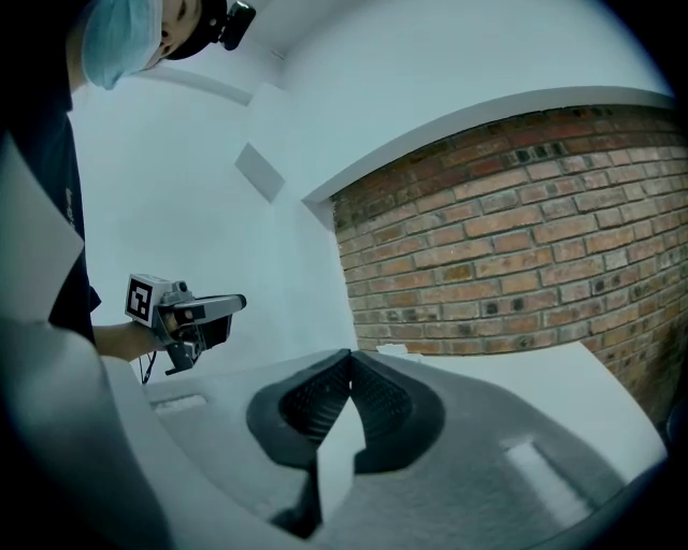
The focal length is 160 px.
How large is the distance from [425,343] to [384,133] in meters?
0.681

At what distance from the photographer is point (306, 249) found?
60.5 cm

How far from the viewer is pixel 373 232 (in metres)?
0.602

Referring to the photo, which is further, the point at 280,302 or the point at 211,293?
the point at 280,302

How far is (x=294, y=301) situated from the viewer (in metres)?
0.597

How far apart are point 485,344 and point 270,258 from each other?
2.702 feet

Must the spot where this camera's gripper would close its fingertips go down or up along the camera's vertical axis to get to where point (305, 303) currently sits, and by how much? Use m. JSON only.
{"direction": "down", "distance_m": 0.053}

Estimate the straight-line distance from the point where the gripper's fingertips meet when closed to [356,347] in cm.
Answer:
64.6

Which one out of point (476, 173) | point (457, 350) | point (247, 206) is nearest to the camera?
point (476, 173)

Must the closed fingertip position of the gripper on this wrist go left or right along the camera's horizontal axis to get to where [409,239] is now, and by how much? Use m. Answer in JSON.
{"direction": "right", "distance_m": 0.220}

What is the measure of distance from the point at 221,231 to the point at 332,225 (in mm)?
454

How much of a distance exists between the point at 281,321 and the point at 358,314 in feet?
1.047

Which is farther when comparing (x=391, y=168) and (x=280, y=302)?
(x=280, y=302)

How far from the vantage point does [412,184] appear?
19.40 inches

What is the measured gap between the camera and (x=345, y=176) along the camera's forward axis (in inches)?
20.66

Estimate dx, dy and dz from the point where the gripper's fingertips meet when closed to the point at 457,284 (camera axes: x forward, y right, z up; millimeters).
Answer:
(331, 346, 21)

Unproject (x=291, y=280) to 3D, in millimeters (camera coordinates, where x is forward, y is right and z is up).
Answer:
(596, -204, -27)

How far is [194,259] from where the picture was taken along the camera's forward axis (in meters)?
0.429

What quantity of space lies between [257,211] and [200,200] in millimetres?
231

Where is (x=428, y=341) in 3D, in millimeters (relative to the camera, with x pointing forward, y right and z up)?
(500, 283, -231)

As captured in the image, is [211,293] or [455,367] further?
[211,293]

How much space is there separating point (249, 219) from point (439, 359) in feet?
2.874

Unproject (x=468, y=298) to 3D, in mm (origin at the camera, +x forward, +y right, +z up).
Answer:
(419, 368, -73)

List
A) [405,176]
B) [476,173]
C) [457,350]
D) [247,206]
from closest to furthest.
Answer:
[476,173], [457,350], [405,176], [247,206]

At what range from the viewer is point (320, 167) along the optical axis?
536 mm

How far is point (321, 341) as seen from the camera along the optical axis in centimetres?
58.1

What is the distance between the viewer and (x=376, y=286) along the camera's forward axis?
61.2 cm
